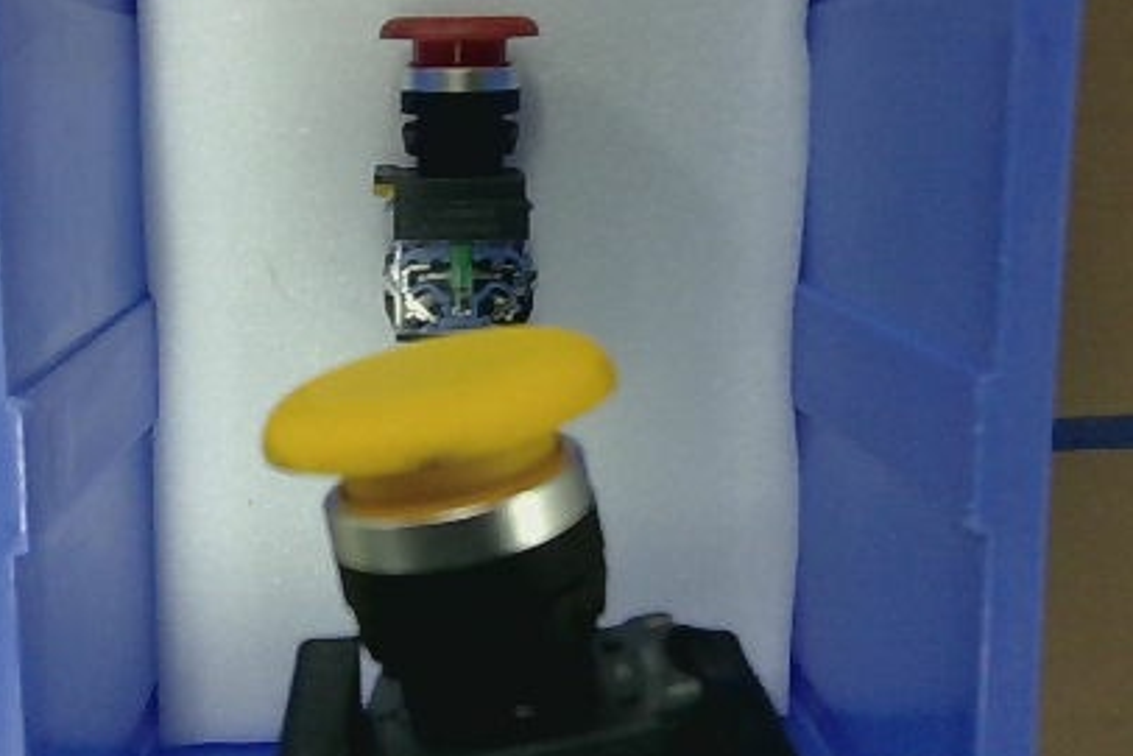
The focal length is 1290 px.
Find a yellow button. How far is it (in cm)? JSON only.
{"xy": [436, 422], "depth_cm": 14.4}
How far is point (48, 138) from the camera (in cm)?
26.1
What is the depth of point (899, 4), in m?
0.277
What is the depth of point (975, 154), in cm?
24.2
